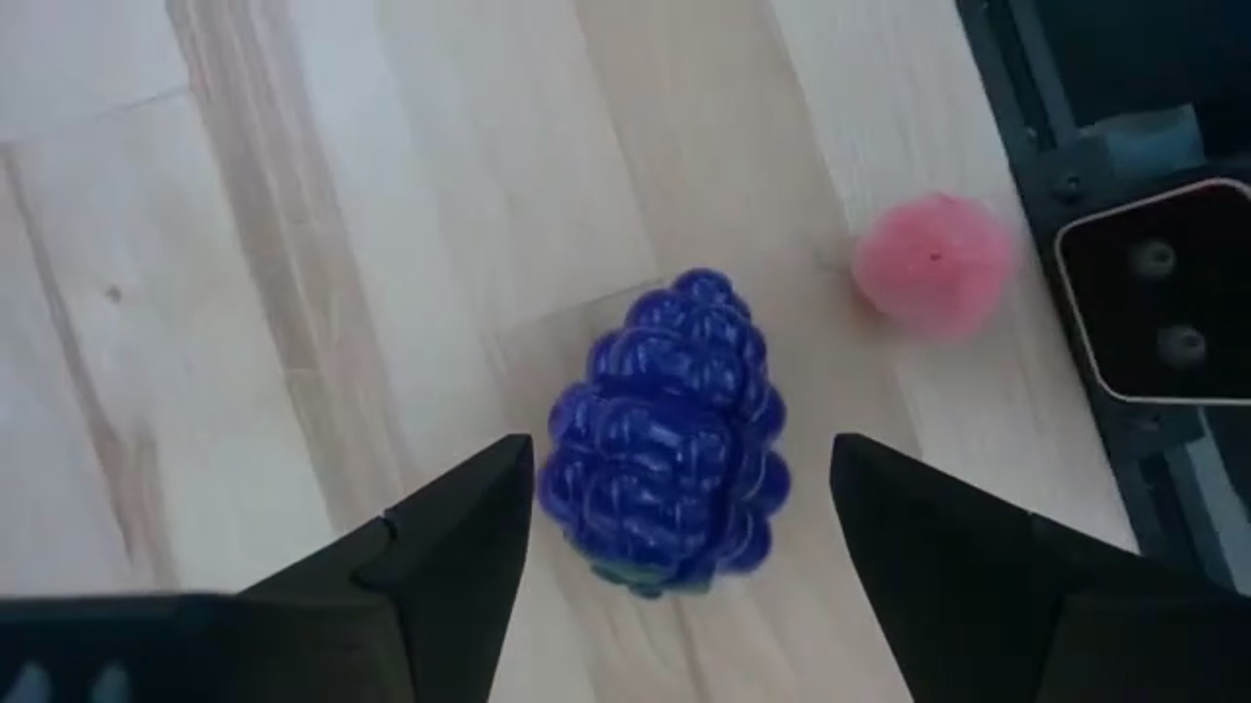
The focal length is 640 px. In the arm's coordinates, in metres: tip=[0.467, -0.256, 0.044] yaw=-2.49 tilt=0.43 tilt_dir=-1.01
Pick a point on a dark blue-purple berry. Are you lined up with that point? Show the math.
Dark blue-purple berry: pixel (675, 430)
Going straight down, the gripper lands at: (688, 467)
Offset right in the picture ≈ -0.002 m
Offset up in the picture ≈ 0.007 m
Picture right, in the arm's axes = (cos(yaw), sin(yaw)) = (cos(-2.49), sin(-2.49)) = (-0.795, -0.606)
Picture up, in the arm's axes = (-sin(yaw), cos(yaw)) = (0.606, -0.795)
Move = offset right × picture right + offset up × picture up = -0.002 × (-0.795, -0.606) + 0.007 × (0.606, -0.795) = (0.006, -0.004) m
Goal = tip + move = (0.467, -0.256) + (0.006, -0.004) = (0.473, -0.260) m
Distance to move = √(0.006² + (-0.004)²) = 0.007 m
Lined up (within 0.02 m)? 0.007 < 0.02, so yes
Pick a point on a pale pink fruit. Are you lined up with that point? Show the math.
Pale pink fruit: pixel (933, 258)
Going straight down, the gripper lands at: (688, 467)
Offset right in the picture ≈ 0.053 m
Offset up in the picture ≈ 0.041 m
Picture right, in the arm's axes = (cos(yaw), sin(yaw)) = (cos(-2.49), sin(-2.49)) = (-0.795, -0.606)
Picture up, in the arm's axes = (-sin(yaw), cos(yaw)) = (0.606, -0.795)
Move = offset right × picture right + offset up × picture up = 0.053 × (-0.795, -0.606) + 0.041 × (0.606, -0.795) = (-0.017, -0.065) m
Goal = tip + move = (0.467, -0.256) + (-0.017, -0.065) = (0.450, -0.321) m
Distance to move = √((-0.017)² + (-0.065)²) = 0.067 m
Lined up (within 0.02 m)? 0.067 ≥ 0.02, so no
